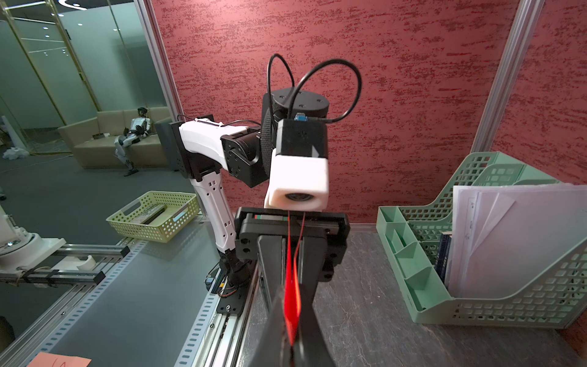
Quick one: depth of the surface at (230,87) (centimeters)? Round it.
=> 69 centimeters, roughly.
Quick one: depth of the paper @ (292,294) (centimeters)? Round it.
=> 8 centimeters, roughly.
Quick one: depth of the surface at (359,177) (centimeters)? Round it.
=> 78 centimeters, roughly.
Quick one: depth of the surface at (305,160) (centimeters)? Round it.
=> 12 centimeters, roughly.
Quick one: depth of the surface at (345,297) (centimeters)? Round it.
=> 56 centimeters, roughly.
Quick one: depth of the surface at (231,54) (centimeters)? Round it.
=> 65 centimeters, roughly.
